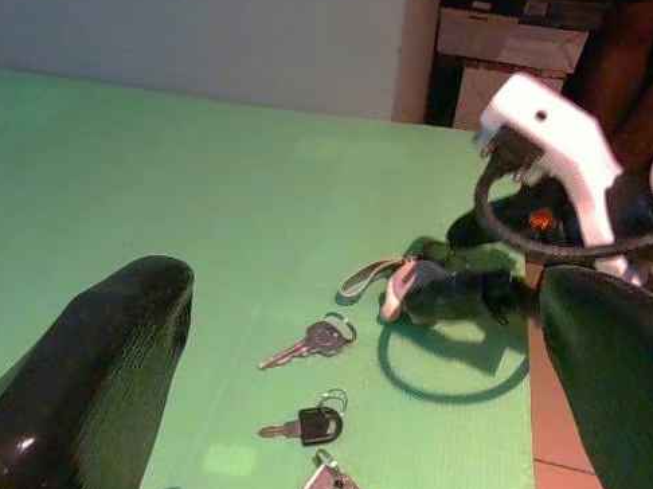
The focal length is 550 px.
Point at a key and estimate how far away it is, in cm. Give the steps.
Pixel: (317, 426)
Edge pixels: (258, 431), (341, 423)
Size in pixels = √((341 − 258)² + (431 − 423)²) = 83 px
Physical size ≈ 4.2 cm
Depth = focal length × physical size ÷ size in pixels = 550 × 4.2 ÷ 83 = 27.8 cm
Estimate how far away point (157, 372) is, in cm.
8.6
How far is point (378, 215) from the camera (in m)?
0.401
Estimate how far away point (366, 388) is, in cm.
28.9
